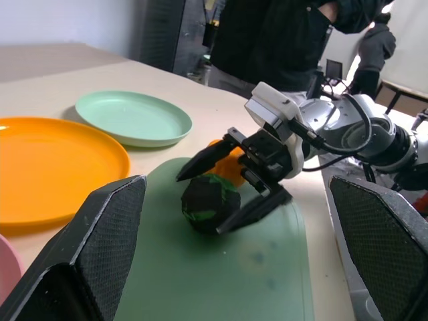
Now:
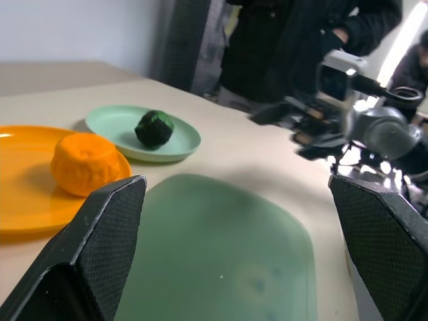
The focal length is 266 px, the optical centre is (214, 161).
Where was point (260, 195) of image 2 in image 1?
hidden
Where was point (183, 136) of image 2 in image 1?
[174, 120]
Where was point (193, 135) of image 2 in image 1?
[184, 119]
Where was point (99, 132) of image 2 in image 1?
[90, 119]
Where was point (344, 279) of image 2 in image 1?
[333, 247]
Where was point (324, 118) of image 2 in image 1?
moved
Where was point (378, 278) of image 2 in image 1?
on the gripper
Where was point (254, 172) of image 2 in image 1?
hidden
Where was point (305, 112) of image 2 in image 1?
moved
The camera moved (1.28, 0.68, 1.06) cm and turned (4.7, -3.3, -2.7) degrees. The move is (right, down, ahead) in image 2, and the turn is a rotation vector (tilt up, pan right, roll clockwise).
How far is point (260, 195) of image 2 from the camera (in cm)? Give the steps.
Match in image 1: hidden, so can't triangulate
Estimated depth ~ 39.9 cm
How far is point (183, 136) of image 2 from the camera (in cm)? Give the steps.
Match in image 1: (174, 120)
Lens distortion: small
Without the rotation = (174, 120) rotated by (-4.7, 3.3, 2.7) degrees = (191, 141)
Parallax in x = 191 - 183 = 8 px, too small to triangulate
Estimated depth ~ 49.7 cm
